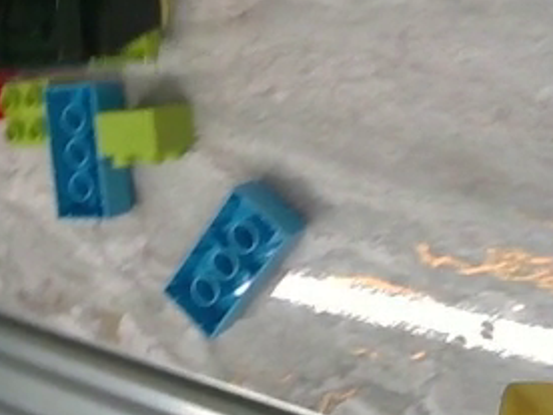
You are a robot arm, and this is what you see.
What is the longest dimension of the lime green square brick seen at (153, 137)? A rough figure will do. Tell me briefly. My estimate is 4 cm.
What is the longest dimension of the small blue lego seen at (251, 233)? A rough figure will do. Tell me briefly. My estimate is 7 cm.
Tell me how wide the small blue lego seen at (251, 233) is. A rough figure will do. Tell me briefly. I'd say 3 cm.
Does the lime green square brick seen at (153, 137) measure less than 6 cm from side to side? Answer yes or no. Yes
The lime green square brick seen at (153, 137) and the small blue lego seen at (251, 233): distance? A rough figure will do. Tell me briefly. That's roughly 6 cm.
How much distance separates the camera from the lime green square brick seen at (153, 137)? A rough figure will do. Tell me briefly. Roughly 33 cm from the viewpoint.
